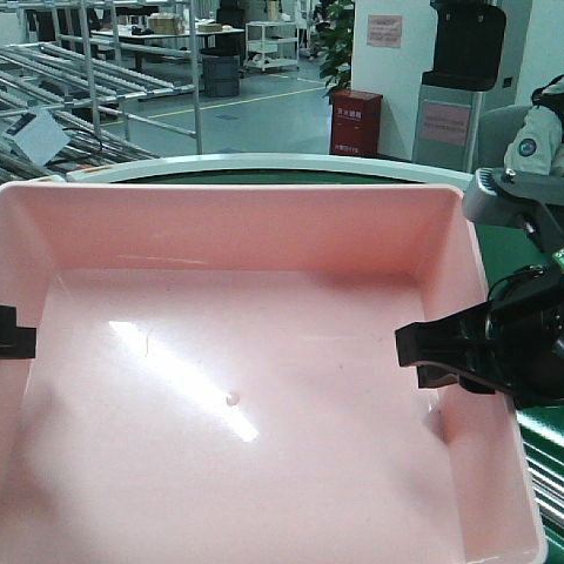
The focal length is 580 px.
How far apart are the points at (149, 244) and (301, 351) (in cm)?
14.2
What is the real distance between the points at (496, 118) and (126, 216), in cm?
211.1
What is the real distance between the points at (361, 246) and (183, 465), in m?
0.208
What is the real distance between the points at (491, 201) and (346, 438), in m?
0.192
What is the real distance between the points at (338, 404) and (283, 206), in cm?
14.8
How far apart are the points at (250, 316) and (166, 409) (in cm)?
9.7
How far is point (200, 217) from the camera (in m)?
0.418
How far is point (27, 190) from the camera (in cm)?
39.5
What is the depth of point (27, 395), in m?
0.416
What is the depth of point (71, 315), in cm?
45.0
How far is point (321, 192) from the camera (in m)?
0.401
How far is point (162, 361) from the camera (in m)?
0.431
